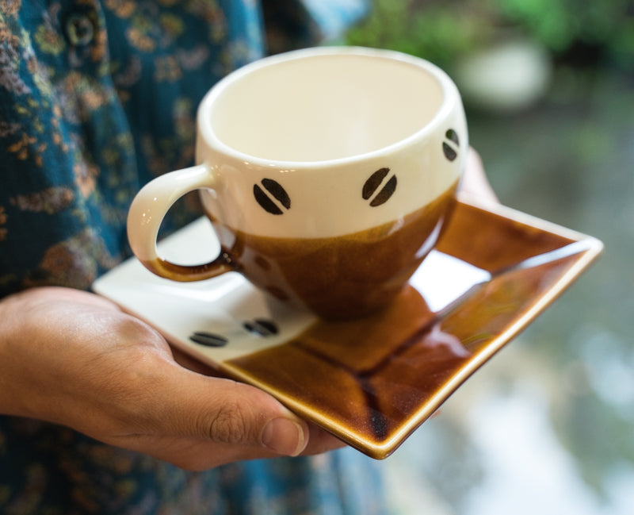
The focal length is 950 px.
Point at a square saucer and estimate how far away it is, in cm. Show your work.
Position in the image: (370, 348)
Edge pixels: (101, 293), (596, 257)
Apparent span = √((596 - 101)² + (293 - 257)²) = 496 px
Physical span ≈ 17.5 cm
Depth = focal length · physical span / apparent span = 950 · 17.5 / 496 = 33.5 cm
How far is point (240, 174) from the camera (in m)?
0.304
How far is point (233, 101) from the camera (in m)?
0.357
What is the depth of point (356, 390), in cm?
30.6
